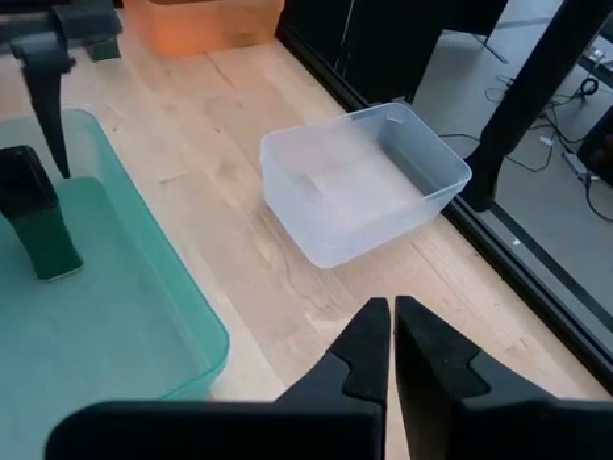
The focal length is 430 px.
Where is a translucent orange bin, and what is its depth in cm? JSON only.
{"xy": [183, 26], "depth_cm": 50.3}
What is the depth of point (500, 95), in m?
2.457
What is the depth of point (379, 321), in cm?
8.8
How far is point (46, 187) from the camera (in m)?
0.275
